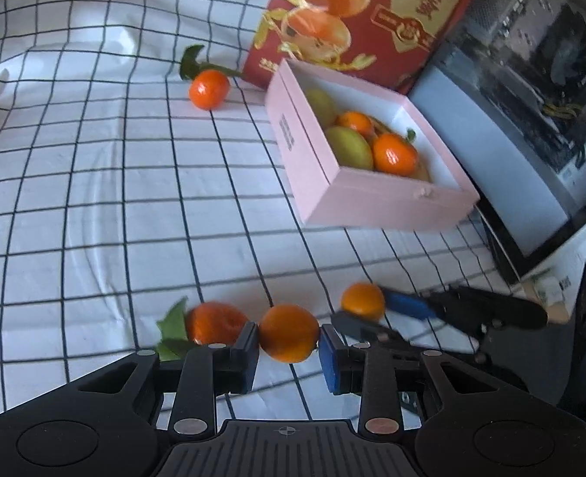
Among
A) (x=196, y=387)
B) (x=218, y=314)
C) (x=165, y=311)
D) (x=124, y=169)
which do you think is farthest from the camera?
(x=124, y=169)

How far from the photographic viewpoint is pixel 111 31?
275mm

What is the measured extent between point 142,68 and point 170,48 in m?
0.044

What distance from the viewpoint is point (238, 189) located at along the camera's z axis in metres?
0.280

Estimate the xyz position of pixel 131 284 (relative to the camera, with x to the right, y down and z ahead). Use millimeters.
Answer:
(-106, 29, 194)

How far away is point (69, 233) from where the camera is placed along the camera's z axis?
7.63 inches

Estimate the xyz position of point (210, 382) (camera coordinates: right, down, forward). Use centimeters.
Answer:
(-2.1, 3.7, 7.5)

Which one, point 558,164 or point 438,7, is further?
point 558,164

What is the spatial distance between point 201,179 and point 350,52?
0.258 m

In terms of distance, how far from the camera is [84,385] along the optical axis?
0.065 meters

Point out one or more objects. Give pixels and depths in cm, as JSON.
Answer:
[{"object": "leafy mandarin", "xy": [215, 323], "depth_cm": 16.3}]

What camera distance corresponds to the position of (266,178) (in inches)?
11.84

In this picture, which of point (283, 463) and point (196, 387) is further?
point (196, 387)

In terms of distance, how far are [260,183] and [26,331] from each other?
228mm

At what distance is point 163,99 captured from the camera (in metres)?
0.321

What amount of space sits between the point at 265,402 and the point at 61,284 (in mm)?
154

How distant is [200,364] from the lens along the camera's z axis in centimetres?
8.5

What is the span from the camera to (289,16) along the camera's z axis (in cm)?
32.9
